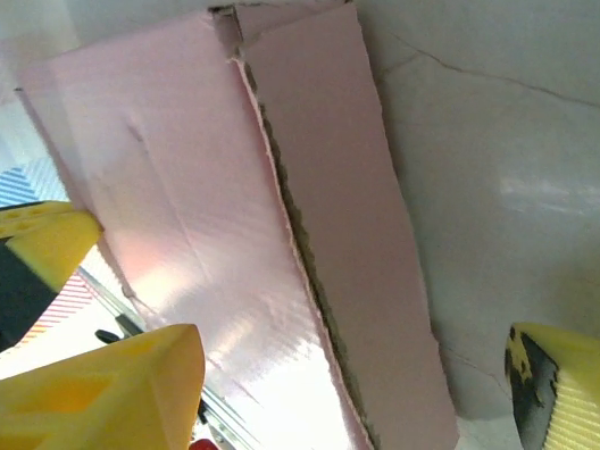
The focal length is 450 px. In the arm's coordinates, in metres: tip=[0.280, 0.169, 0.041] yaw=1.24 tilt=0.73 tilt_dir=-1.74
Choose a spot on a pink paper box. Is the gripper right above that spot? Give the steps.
Pink paper box: pixel (319, 359)
Going straight down, the gripper lands at: (407, 293)
Error right in the image ≈ -0.009 m
Error up in the image ≈ -0.011 m
Image right, in the arm's axes = (cos(yaw), sin(yaw)) = (cos(1.24), sin(1.24)) = (0.325, 0.946)
Image up, in the arm's axes = (-sin(yaw), cos(yaw)) = (-0.946, 0.325)
Move = error right × image right + error up × image up = -0.009 × (0.325, 0.946) + (-0.011) × (-0.946, 0.325) = (0.007, -0.012) m
Target = tip + move = (0.280, 0.169) + (0.007, -0.012) = (0.287, 0.157) m
Distance to move = √(0.007² + (-0.012)²) = 0.014 m
Lined up (within 0.02 m)? 0.014 < 0.02, so yes
